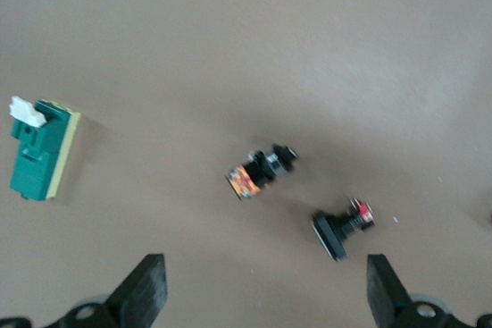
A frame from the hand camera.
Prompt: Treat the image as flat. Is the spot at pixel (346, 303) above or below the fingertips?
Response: Below

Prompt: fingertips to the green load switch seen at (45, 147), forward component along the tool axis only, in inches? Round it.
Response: About 10 inches

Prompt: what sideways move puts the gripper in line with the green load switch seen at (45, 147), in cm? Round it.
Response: 27 centimetres left

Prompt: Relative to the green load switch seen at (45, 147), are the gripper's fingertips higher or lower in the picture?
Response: Lower

